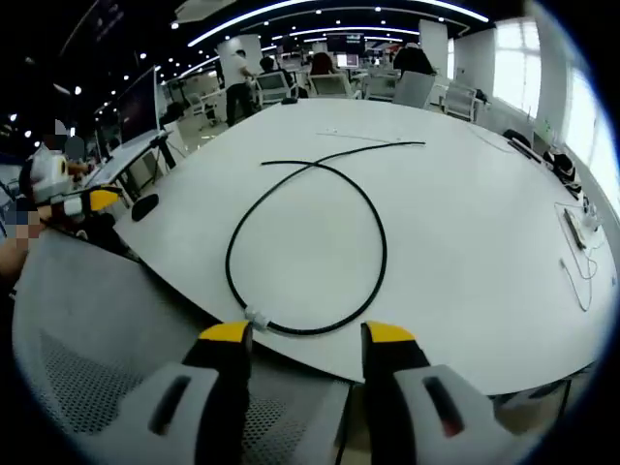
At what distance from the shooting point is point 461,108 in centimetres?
189.0

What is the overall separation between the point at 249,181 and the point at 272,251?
0.215 meters

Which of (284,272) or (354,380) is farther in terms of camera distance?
(284,272)

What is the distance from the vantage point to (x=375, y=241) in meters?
0.285

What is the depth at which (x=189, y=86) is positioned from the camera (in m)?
3.692

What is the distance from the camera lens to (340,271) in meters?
0.259

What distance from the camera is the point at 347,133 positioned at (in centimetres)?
56.9

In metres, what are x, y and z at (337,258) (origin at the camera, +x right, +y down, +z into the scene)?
(0.038, 0.032, 0.273)

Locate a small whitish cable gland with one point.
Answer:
(257, 316)

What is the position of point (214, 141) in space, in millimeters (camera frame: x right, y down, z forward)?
(-377, -367, 687)

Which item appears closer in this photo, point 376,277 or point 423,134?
point 376,277

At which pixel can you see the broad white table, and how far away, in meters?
(465, 223), 0.285 meters

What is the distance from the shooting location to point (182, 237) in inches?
13.23

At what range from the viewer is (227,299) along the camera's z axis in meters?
0.245

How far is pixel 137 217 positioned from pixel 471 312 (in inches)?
28.01

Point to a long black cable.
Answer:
(315, 165)

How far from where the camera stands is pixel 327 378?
17.2 centimetres

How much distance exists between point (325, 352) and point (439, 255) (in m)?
0.206

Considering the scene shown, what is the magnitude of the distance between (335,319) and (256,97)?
4.046m

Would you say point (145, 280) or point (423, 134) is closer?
point (145, 280)
